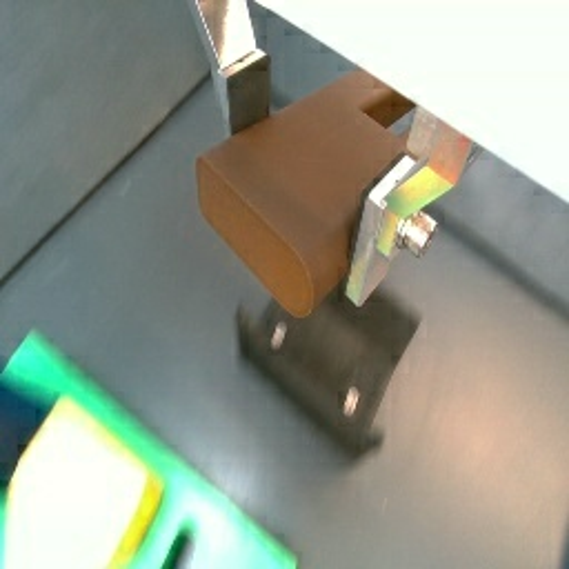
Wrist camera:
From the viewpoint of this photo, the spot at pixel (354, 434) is 242 mm away.
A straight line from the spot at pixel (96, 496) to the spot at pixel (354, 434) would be 160 mm long.
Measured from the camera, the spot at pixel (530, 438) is 305 mm away.
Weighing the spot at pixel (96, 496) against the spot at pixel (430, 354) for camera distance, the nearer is the spot at pixel (96, 496).
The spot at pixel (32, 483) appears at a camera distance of 180 mm.
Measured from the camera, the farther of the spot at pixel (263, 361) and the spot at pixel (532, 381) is the spot at pixel (532, 381).
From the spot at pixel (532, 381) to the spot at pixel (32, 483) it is 396 mm.
